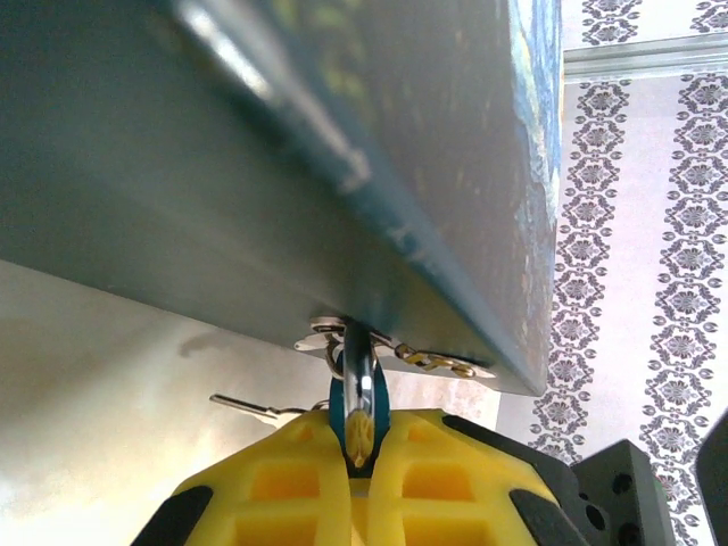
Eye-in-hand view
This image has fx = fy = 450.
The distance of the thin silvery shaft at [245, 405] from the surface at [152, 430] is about 3.3 centimetres.
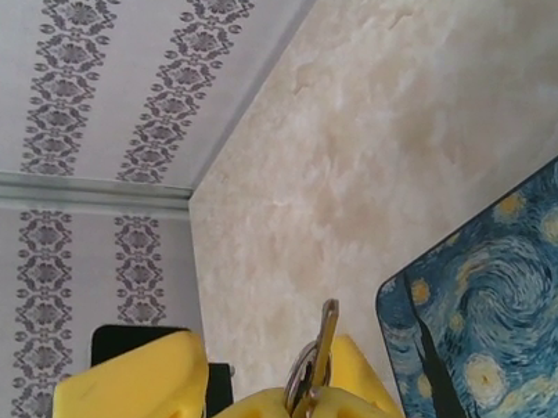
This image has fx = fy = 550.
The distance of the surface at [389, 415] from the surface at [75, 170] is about 80.6 centimetres.
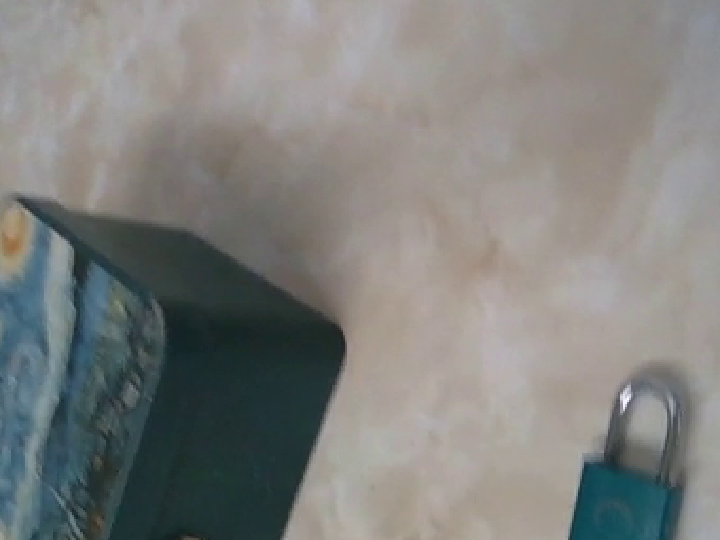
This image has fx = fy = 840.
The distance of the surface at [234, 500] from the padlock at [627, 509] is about 12.9 centimetres.
